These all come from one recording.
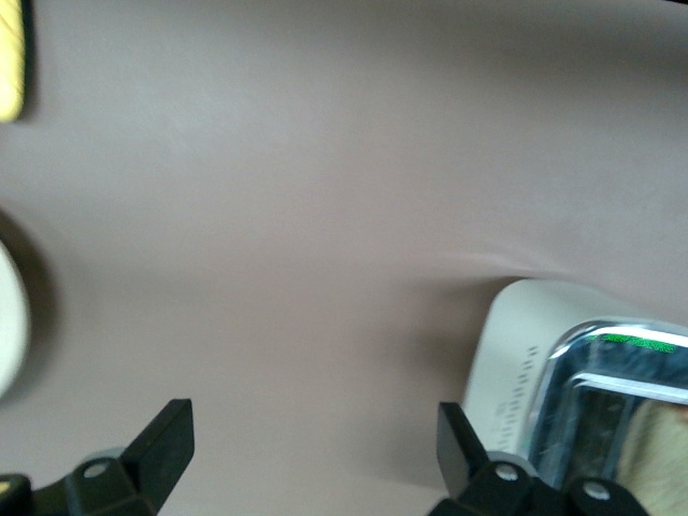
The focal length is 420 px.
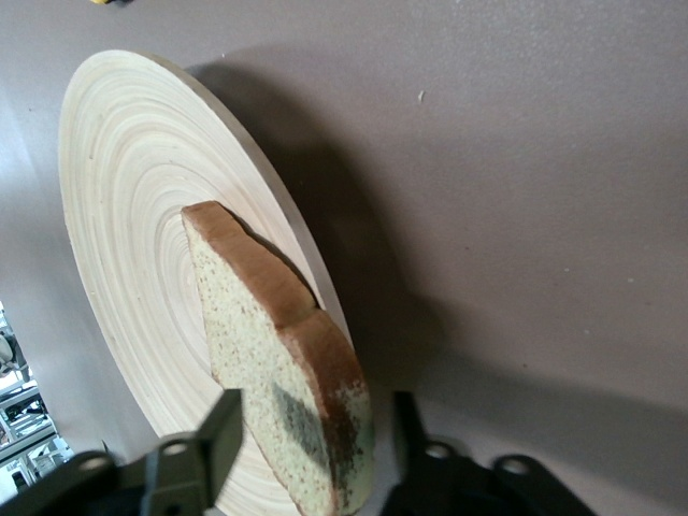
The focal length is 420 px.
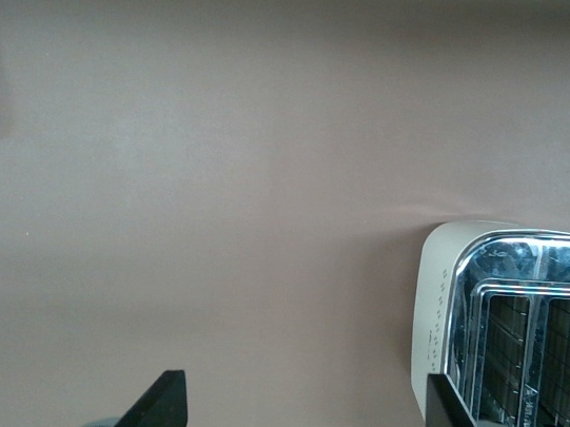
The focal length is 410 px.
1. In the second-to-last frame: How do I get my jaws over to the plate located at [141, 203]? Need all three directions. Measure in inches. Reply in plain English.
The fingertips need to go 4.8 inches to the left, 3.3 inches up and 4.7 inches forward.
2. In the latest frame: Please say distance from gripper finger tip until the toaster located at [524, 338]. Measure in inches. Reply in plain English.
It's 10.6 inches.
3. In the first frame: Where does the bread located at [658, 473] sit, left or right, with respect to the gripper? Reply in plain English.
For the bread located at [658, 473], it's right.
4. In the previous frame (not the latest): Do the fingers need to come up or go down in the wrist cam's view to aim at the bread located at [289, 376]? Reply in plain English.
That's a move up.
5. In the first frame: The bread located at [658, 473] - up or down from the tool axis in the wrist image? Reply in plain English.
Shift down.
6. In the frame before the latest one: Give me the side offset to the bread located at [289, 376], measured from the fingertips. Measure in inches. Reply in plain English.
Probably 0.3 inches to the left.
